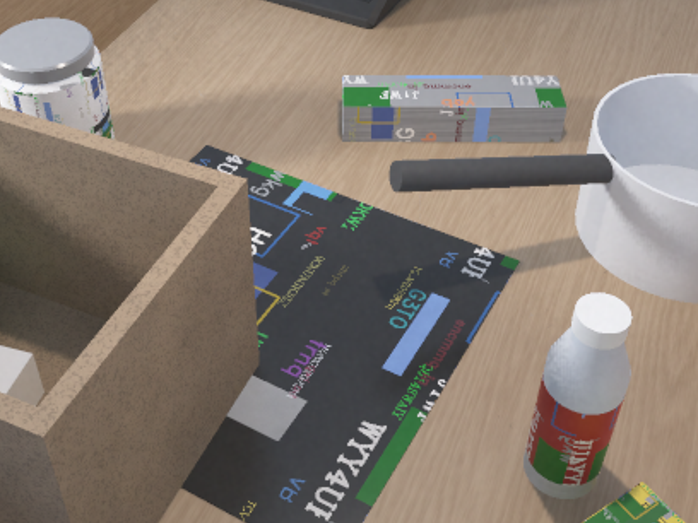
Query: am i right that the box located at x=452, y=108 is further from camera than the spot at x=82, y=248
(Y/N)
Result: Y
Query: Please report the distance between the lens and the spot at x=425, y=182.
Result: about 66.3 centimeters
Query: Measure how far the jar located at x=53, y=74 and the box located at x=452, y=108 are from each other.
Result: about 34.0 centimeters
